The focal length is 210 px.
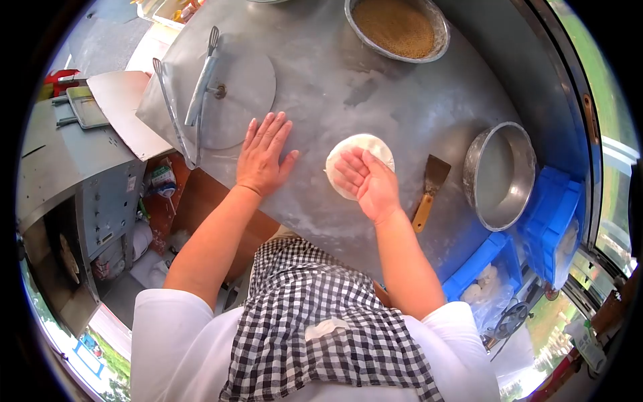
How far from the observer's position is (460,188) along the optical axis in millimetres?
462

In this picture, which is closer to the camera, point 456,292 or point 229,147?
point 229,147

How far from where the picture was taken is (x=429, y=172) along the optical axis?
1.429 ft

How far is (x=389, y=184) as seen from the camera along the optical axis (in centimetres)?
35.9

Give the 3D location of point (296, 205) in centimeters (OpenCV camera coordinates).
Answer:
(-7.3, -1.7, 45.5)

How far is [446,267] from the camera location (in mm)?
567

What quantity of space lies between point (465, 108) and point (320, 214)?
0.449 m

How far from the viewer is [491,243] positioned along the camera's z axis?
20.07 inches

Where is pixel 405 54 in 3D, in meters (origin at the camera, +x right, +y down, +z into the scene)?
(0.158, -0.329, 0.313)

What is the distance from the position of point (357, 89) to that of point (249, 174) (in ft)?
0.905

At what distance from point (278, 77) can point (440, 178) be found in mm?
431

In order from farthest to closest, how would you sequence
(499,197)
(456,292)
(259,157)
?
1. (456,292)
2. (499,197)
3. (259,157)

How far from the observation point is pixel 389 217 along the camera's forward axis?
366 millimetres

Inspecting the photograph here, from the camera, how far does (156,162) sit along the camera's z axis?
821 millimetres

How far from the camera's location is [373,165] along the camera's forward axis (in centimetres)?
37.6

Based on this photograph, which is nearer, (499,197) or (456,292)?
(499,197)

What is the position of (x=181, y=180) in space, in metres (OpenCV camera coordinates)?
(-0.862, -0.188, 0.966)

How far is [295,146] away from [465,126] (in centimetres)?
41.5

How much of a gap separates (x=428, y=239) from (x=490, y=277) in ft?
1.233

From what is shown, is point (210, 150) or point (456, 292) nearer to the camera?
point (210, 150)

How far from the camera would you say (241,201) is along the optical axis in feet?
1.132

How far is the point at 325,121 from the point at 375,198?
0.597 ft

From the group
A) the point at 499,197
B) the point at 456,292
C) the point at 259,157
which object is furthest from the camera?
the point at 456,292
